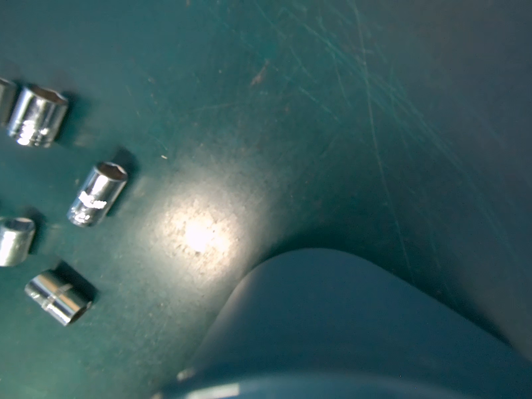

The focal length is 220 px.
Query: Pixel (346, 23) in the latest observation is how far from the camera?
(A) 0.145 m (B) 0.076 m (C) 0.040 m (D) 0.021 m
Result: (B)
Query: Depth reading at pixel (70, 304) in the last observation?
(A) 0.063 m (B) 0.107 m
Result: (B)
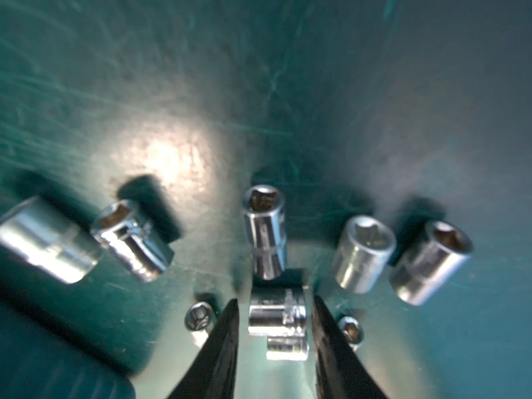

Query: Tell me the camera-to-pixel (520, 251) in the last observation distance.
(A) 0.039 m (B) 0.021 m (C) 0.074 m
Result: (C)
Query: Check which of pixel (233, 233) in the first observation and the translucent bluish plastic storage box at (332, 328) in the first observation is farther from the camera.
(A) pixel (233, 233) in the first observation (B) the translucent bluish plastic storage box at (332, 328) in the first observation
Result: (A)
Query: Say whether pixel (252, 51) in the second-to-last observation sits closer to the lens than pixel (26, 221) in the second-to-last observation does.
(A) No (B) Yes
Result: (B)
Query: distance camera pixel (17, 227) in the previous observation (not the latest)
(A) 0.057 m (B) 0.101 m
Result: (B)
